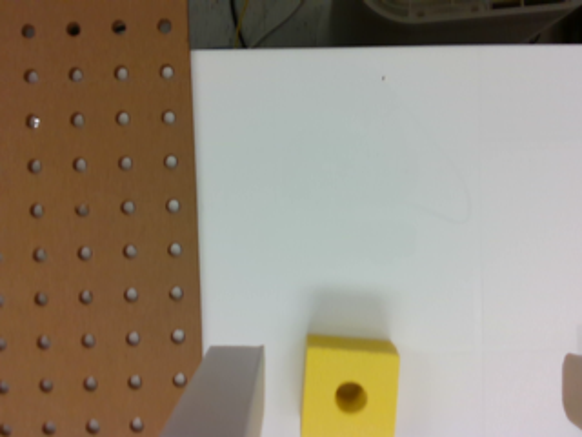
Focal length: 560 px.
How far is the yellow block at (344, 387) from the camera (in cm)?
29.2
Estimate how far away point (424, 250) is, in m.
0.318
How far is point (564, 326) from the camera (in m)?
0.317
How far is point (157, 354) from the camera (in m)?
0.318
